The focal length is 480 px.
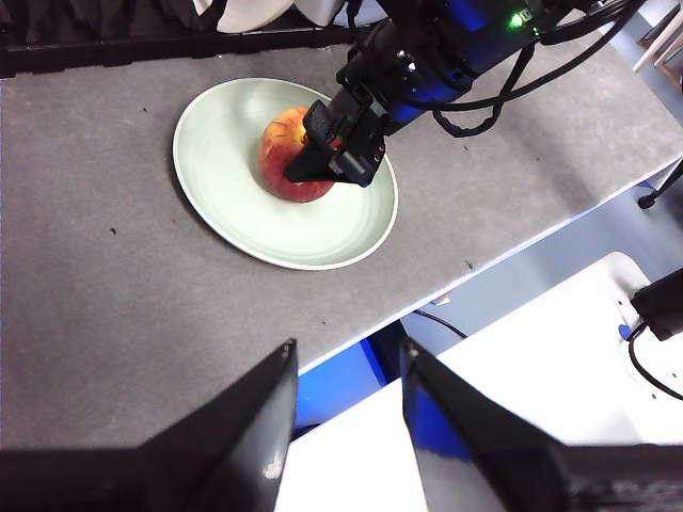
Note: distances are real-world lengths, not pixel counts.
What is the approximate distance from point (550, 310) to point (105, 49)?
48.1cm

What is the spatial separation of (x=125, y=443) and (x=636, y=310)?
0.530 m

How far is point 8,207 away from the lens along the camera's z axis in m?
0.335

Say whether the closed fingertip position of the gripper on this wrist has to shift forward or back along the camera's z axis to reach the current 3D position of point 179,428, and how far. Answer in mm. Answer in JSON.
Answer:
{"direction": "back", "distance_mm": 47}

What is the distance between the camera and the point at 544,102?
0.686m

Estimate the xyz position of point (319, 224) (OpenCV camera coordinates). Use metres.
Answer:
(-0.027, -0.028, 0.429)

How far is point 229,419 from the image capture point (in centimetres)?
8.8

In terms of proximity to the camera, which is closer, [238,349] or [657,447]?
[657,447]

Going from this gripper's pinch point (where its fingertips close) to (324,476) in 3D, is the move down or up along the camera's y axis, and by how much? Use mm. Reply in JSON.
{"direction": "down", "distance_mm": 127}

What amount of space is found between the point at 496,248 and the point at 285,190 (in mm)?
243

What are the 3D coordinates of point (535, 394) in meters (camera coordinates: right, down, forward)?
(0.170, 0.126, 0.447)

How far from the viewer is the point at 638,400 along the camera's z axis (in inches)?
19.32

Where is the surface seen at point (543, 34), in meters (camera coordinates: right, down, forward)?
(0.114, -0.131, 0.287)

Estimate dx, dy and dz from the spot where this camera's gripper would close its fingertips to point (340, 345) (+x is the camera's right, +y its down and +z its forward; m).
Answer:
(-0.007, 0.045, 0.257)

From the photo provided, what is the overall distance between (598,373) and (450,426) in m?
0.468

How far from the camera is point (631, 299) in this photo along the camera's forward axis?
560 millimetres

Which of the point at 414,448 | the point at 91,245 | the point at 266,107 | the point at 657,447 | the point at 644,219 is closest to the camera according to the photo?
the point at 657,447

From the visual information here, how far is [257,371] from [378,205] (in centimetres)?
36.0

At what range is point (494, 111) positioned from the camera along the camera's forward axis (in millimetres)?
398

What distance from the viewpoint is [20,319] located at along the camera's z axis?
0.307 metres

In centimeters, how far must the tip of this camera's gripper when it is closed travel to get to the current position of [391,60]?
24.5

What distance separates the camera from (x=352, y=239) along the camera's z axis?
43.2cm

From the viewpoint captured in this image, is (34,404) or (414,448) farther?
(34,404)

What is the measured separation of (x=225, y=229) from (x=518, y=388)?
0.294 meters

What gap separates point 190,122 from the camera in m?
0.404

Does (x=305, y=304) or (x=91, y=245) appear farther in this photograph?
(x=305, y=304)

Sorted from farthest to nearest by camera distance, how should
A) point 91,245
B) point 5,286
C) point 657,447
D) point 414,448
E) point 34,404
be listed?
1. point 91,245
2. point 5,286
3. point 34,404
4. point 414,448
5. point 657,447
